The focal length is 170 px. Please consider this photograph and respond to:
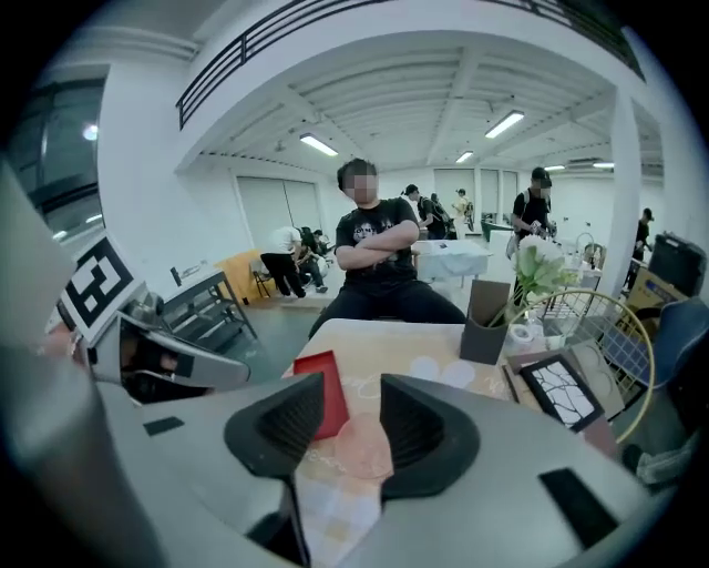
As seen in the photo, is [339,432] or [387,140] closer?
[339,432]

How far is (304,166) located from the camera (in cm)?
384.7

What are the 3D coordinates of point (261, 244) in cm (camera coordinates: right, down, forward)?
(-195.6, -91.5, 322.0)

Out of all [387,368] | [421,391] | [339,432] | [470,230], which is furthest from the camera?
[470,230]

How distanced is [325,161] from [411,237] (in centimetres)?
446.1

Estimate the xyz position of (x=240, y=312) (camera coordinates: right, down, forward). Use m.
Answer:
(-1.056, 0.226, 1.377)

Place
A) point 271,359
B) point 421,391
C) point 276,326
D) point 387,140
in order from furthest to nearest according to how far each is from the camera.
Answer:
point 387,140, point 276,326, point 271,359, point 421,391

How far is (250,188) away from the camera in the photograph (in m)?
2.800

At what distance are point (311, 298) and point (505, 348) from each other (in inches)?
92.03

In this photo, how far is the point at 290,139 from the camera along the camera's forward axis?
7.516 ft

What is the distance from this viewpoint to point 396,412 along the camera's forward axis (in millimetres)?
85

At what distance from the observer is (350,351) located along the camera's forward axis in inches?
15.92

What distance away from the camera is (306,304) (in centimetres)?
223.3

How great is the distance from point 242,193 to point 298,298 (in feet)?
7.897

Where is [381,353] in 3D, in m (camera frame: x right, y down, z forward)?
(0.064, 0.156, 0.382)

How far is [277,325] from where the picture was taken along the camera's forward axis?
178.5cm

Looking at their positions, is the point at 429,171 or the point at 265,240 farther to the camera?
the point at 429,171

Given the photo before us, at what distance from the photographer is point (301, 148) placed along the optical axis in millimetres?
2747

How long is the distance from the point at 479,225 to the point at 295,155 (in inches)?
222.39

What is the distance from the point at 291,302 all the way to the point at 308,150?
3186mm

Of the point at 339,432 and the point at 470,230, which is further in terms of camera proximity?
the point at 470,230

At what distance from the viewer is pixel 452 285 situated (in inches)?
92.26

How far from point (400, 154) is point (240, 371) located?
548.8 centimetres
